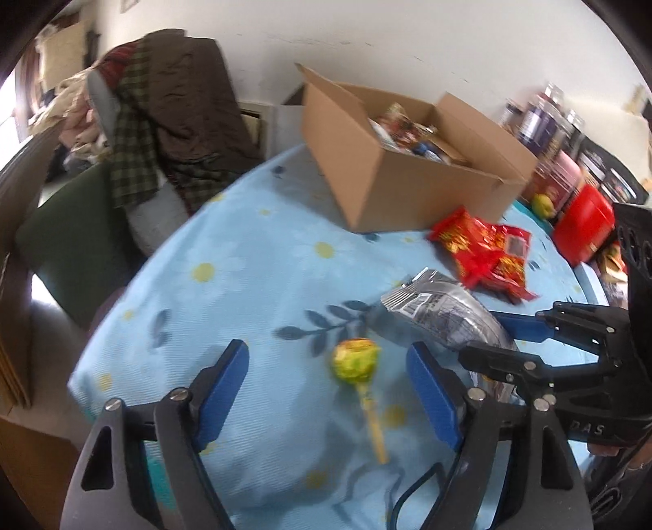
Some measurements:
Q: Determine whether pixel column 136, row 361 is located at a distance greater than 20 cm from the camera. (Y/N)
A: N
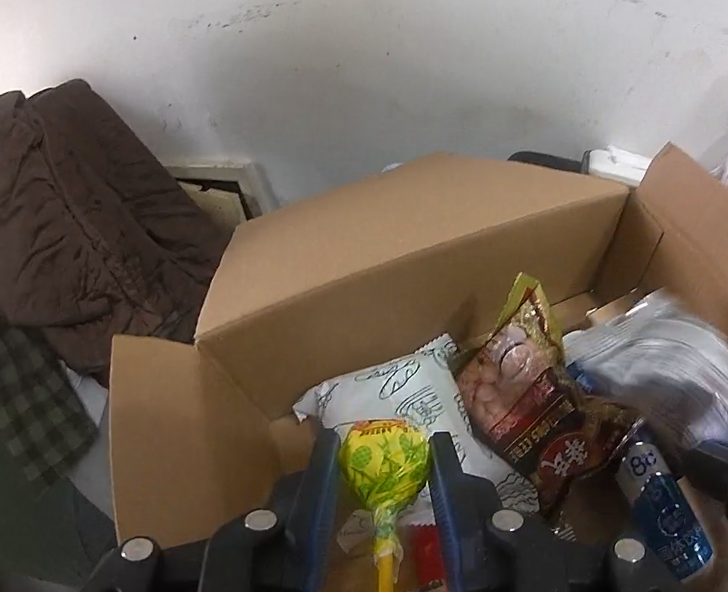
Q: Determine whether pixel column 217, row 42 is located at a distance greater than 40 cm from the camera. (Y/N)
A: Y
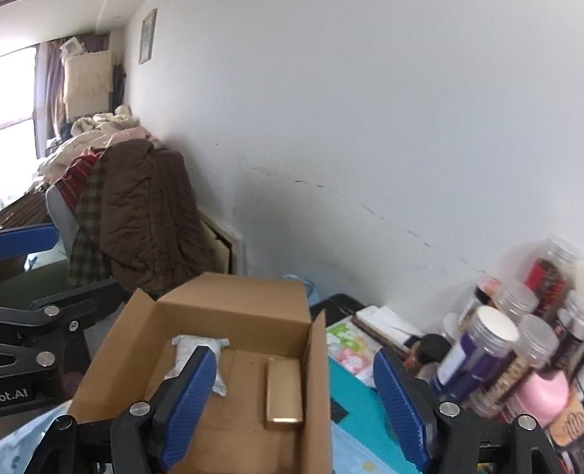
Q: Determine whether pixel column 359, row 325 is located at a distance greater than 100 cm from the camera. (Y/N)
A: N
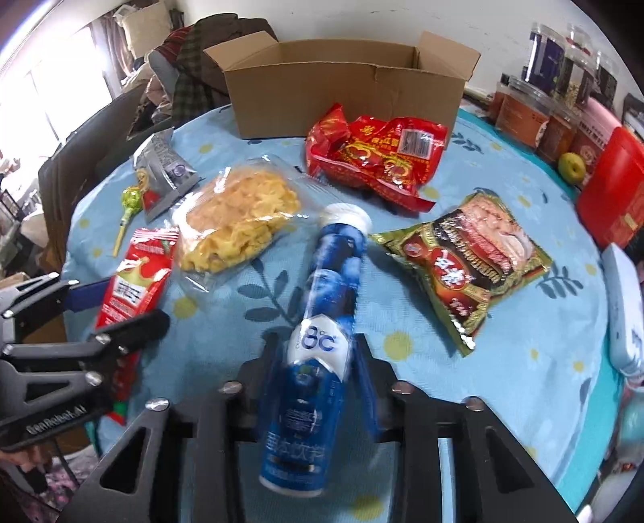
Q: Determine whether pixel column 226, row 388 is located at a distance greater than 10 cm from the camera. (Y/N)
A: N
